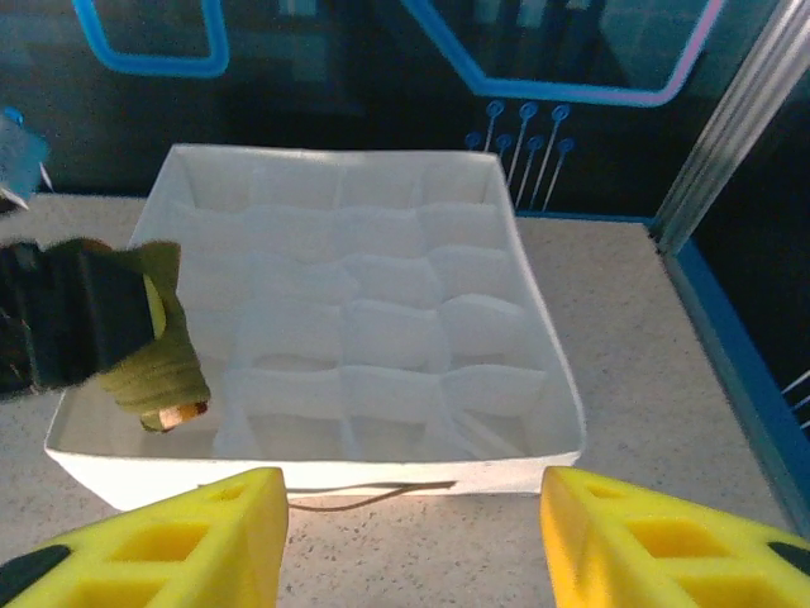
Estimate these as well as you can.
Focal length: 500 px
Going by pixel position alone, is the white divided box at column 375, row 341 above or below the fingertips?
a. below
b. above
b
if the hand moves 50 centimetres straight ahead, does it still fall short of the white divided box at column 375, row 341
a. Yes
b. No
b
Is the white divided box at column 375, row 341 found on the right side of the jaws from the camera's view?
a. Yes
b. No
b
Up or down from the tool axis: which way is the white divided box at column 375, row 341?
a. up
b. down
b
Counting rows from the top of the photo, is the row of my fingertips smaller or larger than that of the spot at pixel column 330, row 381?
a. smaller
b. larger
b
